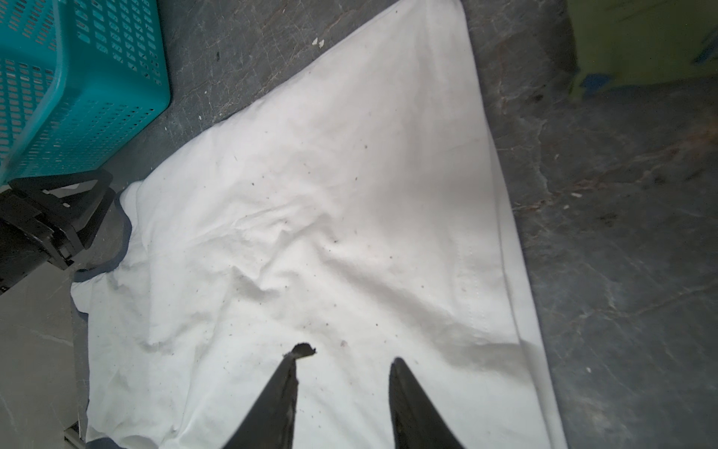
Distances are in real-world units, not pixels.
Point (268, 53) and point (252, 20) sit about 4.1 cm from each other.
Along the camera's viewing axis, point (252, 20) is 24.5 cm out.
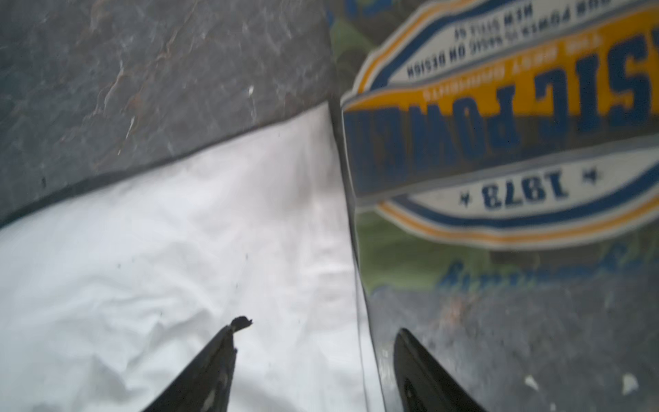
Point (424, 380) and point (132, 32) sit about 28.7 cm from each other.
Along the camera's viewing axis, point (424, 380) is 6.7 cm out.
